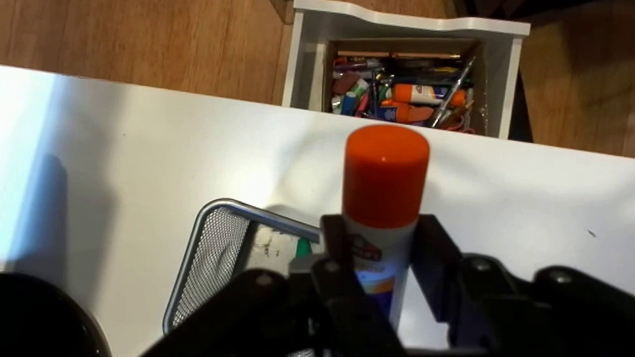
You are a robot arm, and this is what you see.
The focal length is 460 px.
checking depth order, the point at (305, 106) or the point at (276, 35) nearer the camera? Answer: the point at (305, 106)
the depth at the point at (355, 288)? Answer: 12.1 centimeters
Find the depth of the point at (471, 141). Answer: 38.9 centimeters
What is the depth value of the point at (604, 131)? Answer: 109.2 centimeters
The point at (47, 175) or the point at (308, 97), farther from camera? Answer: the point at (308, 97)
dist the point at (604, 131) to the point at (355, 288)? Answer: 116.8 centimeters
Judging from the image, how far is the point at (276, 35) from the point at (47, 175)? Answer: 88.4 centimeters
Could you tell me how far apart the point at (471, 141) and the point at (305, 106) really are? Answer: 38.2 centimeters
